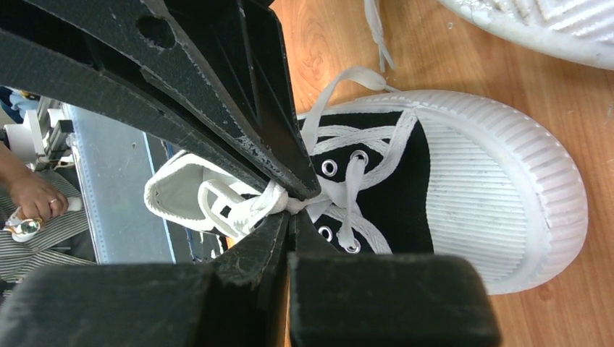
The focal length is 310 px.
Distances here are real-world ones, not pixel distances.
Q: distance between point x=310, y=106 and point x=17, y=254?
Roughly 887 mm
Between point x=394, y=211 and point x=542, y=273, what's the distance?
Roughly 57 mm
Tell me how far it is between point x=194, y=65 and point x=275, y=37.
Roughly 54 mm
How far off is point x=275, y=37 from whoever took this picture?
Roughly 130 mm
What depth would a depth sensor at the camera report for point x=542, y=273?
Roughly 109 mm
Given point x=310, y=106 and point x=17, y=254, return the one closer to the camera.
Point x=310, y=106
